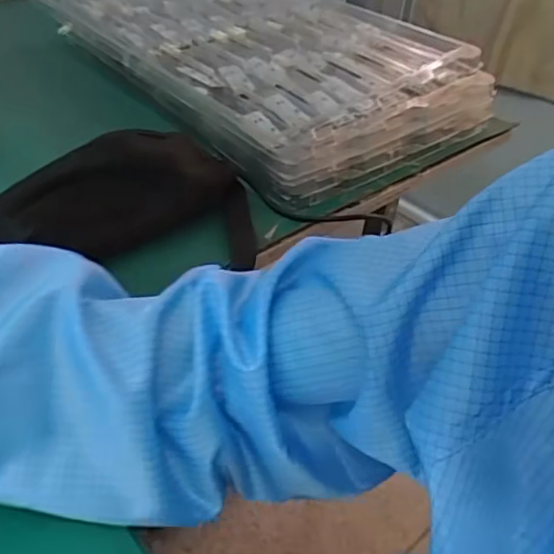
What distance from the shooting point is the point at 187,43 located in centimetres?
67.4

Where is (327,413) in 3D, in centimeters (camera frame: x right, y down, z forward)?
(2.9, 8.0, 34.7)

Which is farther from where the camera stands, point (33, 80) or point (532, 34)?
point (532, 34)

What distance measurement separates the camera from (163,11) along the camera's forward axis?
742mm

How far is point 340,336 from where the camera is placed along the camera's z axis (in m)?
0.308

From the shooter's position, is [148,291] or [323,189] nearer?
[148,291]

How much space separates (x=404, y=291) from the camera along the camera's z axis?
10.64 inches

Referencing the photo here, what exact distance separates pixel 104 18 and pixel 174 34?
0.341 feet

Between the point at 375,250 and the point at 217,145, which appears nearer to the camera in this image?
the point at 375,250

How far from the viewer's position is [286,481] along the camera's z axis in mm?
379

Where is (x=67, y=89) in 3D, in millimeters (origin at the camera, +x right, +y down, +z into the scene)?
(-274, -245, 697)

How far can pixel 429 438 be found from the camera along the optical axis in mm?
259

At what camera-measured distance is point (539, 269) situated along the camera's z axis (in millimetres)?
243

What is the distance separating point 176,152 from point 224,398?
0.729 ft

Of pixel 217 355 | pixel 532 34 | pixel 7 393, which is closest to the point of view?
pixel 7 393

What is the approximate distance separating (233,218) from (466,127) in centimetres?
33.0

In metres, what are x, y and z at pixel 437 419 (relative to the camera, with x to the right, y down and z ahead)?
(0.070, 0.061, 0.257)

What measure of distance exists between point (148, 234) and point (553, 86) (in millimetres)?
1270

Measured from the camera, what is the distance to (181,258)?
46.6cm

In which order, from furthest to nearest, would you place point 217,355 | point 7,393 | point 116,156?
point 116,156 → point 217,355 → point 7,393

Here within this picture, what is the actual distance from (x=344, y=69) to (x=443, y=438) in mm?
489

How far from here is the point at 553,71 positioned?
1306 millimetres

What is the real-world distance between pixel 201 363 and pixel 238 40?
0.481m
